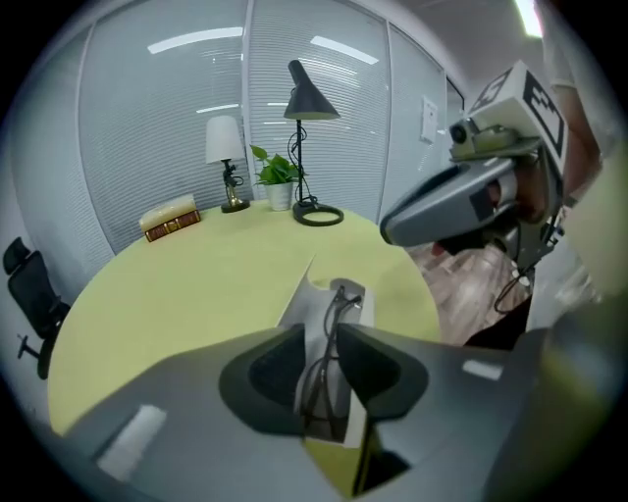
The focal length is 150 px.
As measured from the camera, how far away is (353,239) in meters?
0.329

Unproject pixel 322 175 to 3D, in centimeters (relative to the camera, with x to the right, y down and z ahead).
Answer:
(4.2, -50.8, 94.4)

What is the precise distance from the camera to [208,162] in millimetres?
438

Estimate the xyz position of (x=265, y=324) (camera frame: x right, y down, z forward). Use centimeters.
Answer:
(-6.1, 9.1, 16.3)

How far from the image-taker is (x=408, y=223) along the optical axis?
92 millimetres

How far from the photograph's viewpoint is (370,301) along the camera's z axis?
0.572 feet

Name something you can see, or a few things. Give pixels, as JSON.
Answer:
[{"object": "open white rectangular case", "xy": [301, 299]}]

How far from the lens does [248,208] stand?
23.00 inches

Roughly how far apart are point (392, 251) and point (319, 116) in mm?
350

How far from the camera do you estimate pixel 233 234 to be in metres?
0.372

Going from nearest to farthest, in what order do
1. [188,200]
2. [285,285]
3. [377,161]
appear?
1. [285,285]
2. [188,200]
3. [377,161]

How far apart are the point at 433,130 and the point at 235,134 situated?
184.9cm

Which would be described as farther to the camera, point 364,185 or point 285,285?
point 364,185

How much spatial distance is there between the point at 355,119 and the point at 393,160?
0.493 metres

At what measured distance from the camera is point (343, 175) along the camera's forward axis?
101.1 centimetres

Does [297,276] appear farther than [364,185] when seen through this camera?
No

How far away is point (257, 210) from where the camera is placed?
54.5 cm

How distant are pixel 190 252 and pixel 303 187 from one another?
0.804 m
